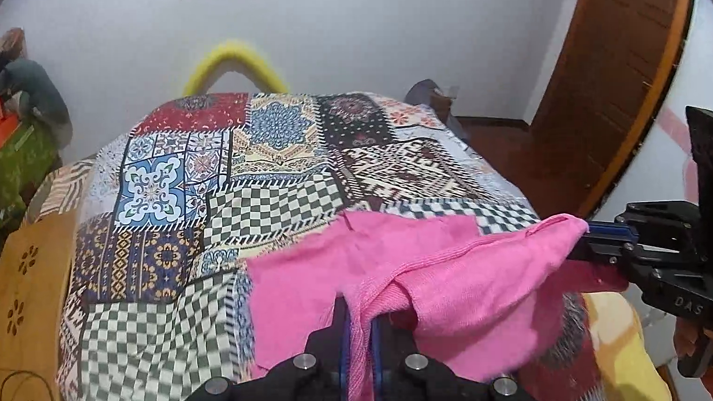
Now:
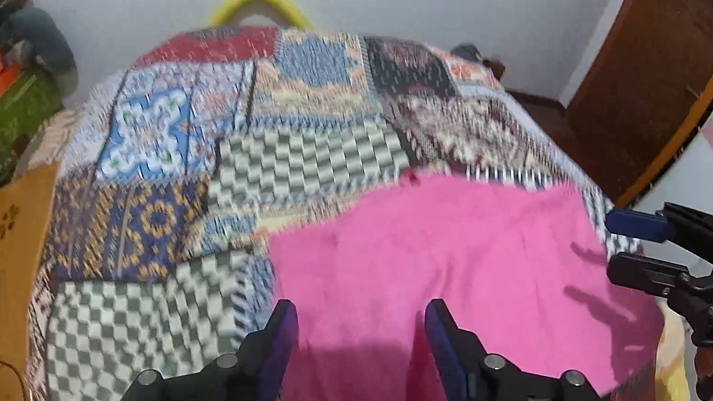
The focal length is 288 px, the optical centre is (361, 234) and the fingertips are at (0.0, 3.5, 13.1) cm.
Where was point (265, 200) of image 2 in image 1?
[243, 238]
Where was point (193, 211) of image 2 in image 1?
[193, 249]
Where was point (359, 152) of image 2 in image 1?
[309, 199]
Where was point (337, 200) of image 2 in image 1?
[292, 234]
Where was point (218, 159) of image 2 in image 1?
[208, 211]
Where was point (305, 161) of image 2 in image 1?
[271, 208]
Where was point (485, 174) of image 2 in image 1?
[396, 206]
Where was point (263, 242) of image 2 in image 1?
[243, 265]
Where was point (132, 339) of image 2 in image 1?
[151, 343]
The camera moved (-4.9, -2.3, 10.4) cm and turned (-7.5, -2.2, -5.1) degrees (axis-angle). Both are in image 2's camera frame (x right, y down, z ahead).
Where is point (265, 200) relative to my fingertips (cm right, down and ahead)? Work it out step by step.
In image 1: (243, 238)
Lens distortion: too large to triangulate
Estimated depth ≈ 25.6 cm
Right of the camera ≈ -9.0 cm
Down from the camera ≈ -3.1 cm
Offset = (right, down, depth) - fingertips = (-9.0, -3.1, 25.6) - (0.0, 3.5, 13.1) = (-9.0, -6.6, 12.5) cm
Between the fingers? no
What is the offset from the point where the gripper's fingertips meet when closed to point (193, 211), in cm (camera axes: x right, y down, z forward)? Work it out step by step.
In image 1: (193, 249)
Lens distortion: too large to triangulate
Estimated depth ≈ 25.7 cm
Right of the camera ≈ -17.2 cm
Down from the camera ≈ -2.4 cm
Offset = (right, down, depth) - fingertips = (-17.2, -2.4, 25.7) - (0.0, 3.5, 13.1) = (-17.2, -5.9, 12.6) cm
Between the fingers? no
